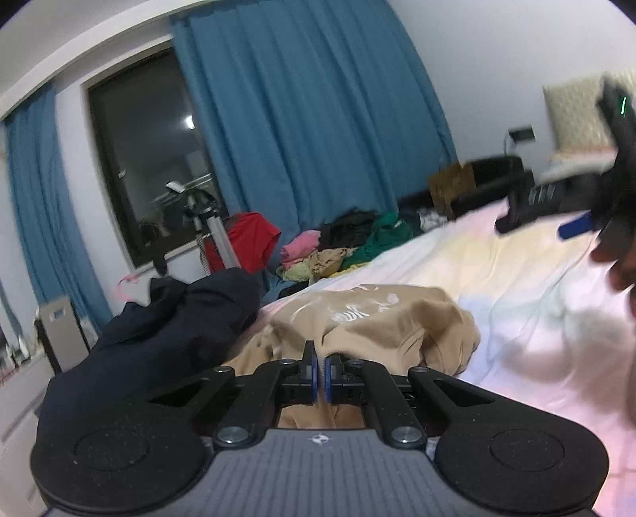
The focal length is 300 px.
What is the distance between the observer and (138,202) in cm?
184.0

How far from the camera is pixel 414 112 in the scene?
1817 millimetres

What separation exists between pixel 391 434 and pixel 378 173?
192.5 centimetres

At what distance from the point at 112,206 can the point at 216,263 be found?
1.26 meters

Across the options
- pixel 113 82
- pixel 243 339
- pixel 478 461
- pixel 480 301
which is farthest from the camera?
pixel 113 82

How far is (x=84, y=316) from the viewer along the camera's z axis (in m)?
1.60

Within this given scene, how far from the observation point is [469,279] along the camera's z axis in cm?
43.4

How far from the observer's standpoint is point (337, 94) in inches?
66.78

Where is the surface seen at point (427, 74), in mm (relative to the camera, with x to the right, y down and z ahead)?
(817, -1527, 1762)

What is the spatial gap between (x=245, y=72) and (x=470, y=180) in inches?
64.52

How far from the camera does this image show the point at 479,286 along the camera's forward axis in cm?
40.1

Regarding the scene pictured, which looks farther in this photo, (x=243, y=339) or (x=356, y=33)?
(x=356, y=33)

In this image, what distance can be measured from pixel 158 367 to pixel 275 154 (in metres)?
1.55

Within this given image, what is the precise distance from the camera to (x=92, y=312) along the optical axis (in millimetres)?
1674

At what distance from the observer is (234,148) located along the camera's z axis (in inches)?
63.75

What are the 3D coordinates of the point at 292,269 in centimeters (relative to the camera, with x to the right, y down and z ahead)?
(-14.3, -1.8, 145.4)

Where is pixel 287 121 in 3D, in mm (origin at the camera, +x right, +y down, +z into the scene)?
(-211, -954, 1666)

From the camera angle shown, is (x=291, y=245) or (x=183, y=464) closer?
(x=183, y=464)

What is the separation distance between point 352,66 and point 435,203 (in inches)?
44.66

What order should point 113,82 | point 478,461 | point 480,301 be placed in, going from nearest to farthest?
point 478,461 < point 480,301 < point 113,82

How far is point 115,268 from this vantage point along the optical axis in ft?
5.92

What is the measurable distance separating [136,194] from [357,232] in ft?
5.44
